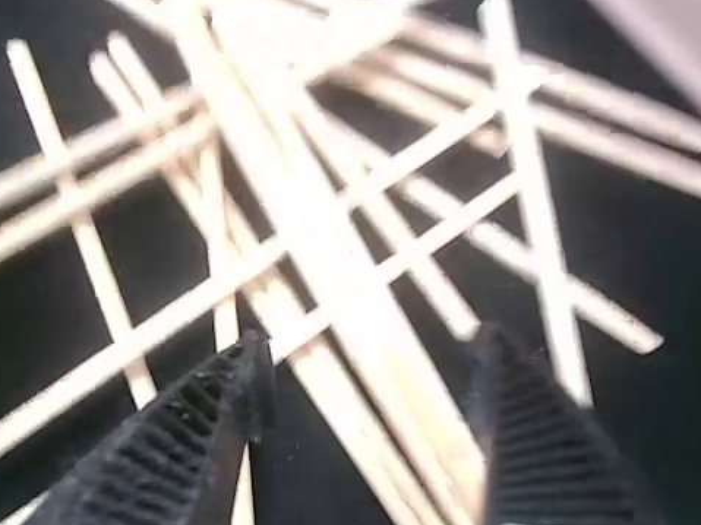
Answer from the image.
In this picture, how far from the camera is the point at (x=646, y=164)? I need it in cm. 20.3 cm from the camera.
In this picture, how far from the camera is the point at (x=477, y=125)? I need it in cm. 19.9 cm from the camera.
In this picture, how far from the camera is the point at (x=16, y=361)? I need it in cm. 17.7 cm from the camera.
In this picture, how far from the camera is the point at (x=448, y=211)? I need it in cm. 19.5 cm from the camera.
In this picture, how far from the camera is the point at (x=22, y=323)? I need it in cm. 17.8 cm from the camera.
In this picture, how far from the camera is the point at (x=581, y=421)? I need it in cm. 10.5 cm from the camera.
